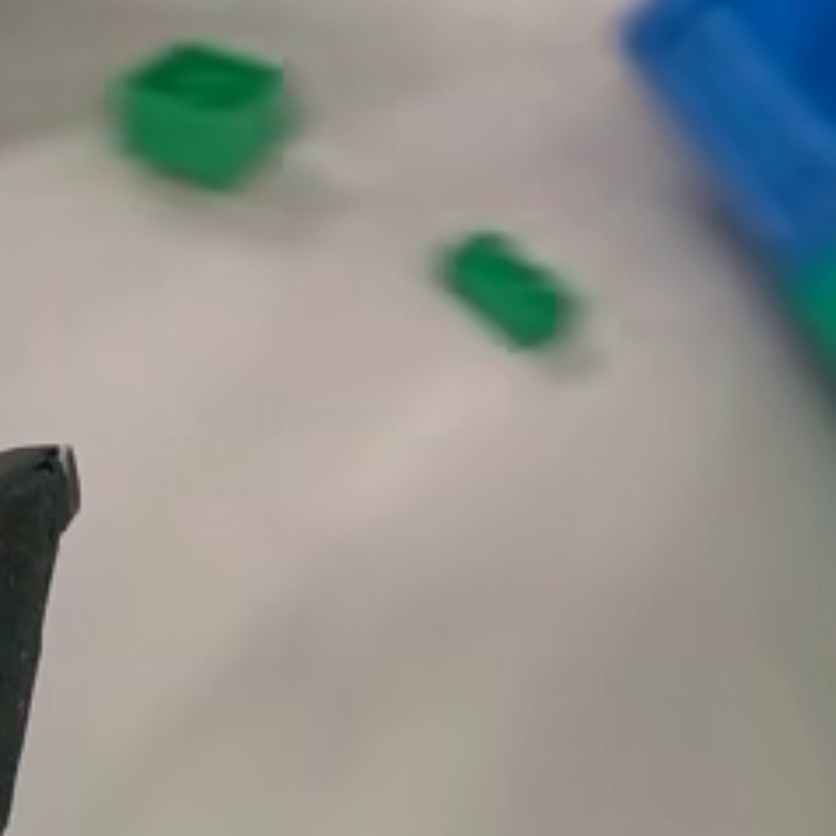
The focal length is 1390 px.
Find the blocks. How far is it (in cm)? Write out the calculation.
Pixel: (197, 110)
Opposite edges: (114, 94), (283, 136)
Size in the image = sqrt((283 - 114)^2 + (136 - 94)^2) = 174 px
True size ≈ 4.2 cm
Depth = focal length * true size / size in the image = 1390 * 4.2 / 174 = 33.6 cm
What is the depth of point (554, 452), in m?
0.284
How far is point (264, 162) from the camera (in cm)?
36.5
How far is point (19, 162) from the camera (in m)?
0.354
